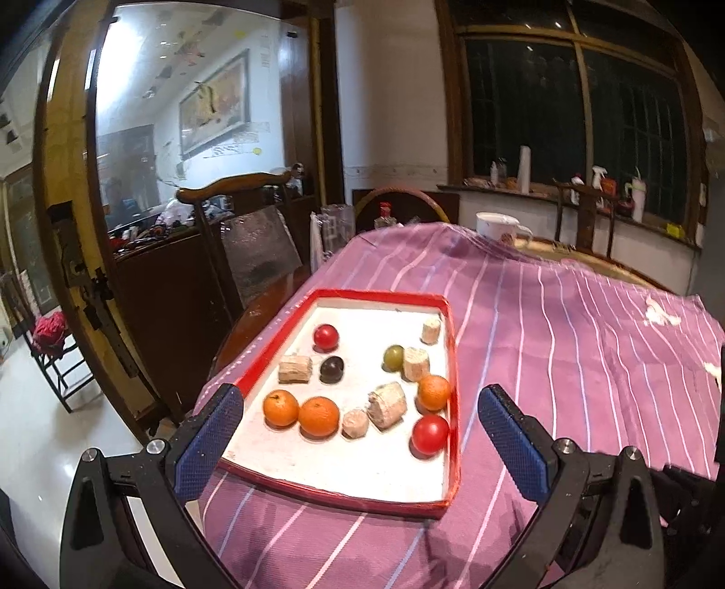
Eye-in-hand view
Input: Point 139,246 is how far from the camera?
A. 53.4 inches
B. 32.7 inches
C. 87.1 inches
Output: B
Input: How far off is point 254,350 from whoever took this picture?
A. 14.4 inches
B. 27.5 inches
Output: A
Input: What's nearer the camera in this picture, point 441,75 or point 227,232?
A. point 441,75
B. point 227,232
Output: B
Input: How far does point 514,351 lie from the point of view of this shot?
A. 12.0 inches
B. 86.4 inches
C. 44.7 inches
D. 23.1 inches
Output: A
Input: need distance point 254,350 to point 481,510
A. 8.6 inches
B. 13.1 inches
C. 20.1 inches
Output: B
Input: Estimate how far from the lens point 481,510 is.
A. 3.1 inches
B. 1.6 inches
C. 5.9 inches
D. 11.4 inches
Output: C
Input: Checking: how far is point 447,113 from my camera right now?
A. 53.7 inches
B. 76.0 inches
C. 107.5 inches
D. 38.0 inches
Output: A
